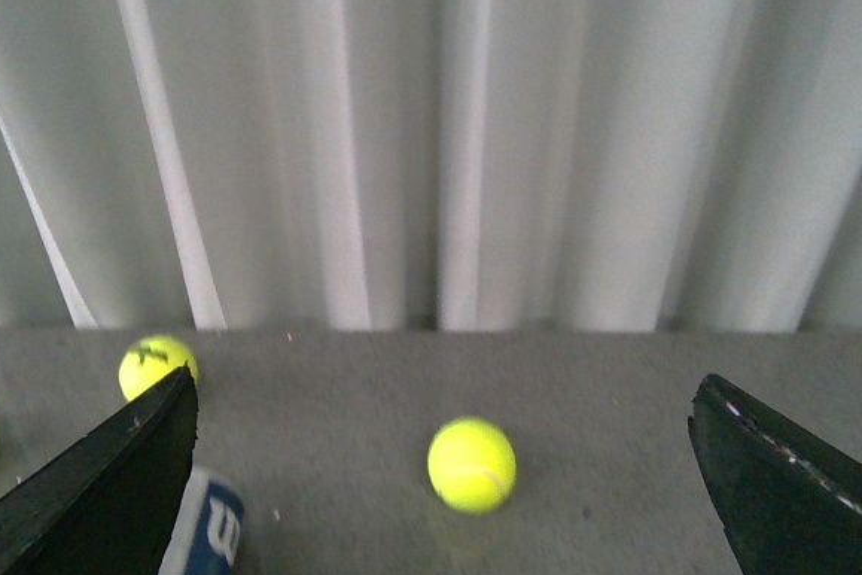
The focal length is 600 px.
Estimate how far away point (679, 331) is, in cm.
68.9
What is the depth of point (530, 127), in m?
0.539
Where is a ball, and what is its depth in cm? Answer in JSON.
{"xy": [474, 462], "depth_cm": 44.0}
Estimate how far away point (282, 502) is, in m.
0.478
